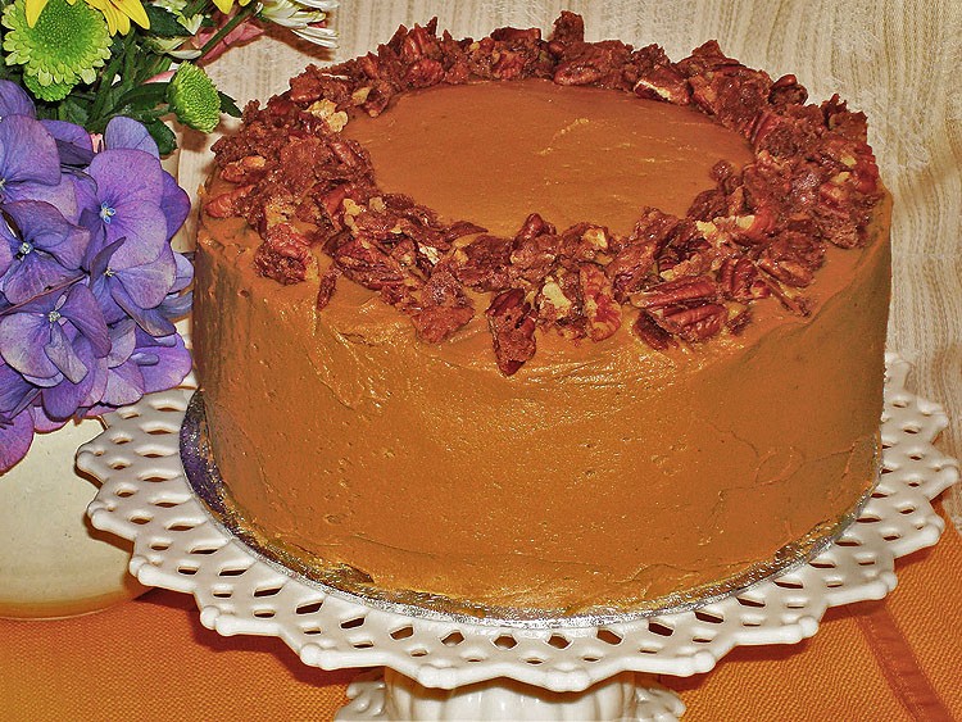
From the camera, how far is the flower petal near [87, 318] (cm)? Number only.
71.8
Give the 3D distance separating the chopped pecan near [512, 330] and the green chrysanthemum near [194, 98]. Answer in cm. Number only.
15.7
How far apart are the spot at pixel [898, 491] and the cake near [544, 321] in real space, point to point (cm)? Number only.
18.1
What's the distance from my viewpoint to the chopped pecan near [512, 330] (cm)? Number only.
66.8
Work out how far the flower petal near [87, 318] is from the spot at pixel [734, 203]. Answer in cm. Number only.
22.5
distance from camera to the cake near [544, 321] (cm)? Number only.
67.5
